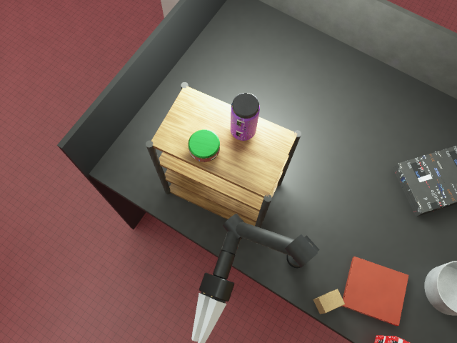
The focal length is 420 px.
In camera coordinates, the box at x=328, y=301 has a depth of 134 centimeters.
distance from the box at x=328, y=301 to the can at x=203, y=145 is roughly 66 centimeters
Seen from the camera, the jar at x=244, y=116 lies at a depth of 103 centimeters.
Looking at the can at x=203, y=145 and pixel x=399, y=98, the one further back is pixel x=399, y=98.
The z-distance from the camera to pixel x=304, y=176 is 158 centimeters.
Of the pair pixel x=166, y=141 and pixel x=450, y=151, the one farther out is pixel x=450, y=151.
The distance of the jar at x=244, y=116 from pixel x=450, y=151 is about 95 centimeters.
